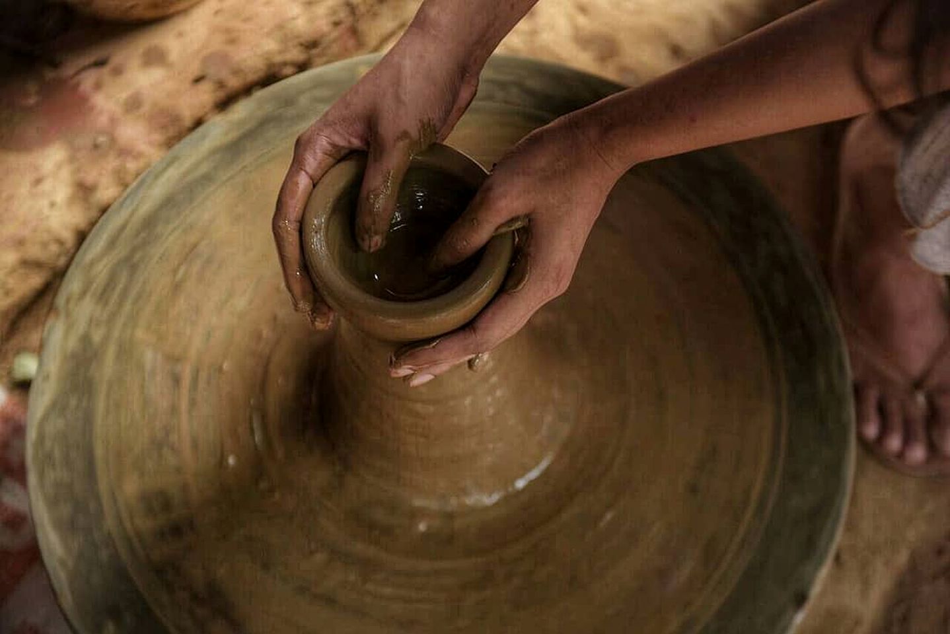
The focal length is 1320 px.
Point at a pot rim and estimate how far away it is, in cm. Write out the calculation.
Position in the image: (395, 310)
Edges: (304, 215), (490, 299)
Apparent span = sqrt((490 - 304)**2 + (299 - 215)**2) = 204 px
Actual span ~ 11.7 cm
Distance from the camera = focal length * actual span / apparent span = 1320 * 11.7 / 204 = 75.7 cm
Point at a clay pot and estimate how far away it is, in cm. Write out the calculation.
Position in the image: (355, 266)
Edges: (303, 226), (505, 275)
Apparent span = sqrt((505 - 303)**2 + (275 - 226)**2) = 208 px
Actual span ~ 12.3 cm
Distance from the camera = focal length * actual span / apparent span = 1320 * 12.3 / 208 = 78.1 cm
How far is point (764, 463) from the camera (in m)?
0.919
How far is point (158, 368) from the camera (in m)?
0.933
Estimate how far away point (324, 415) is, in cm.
92.3
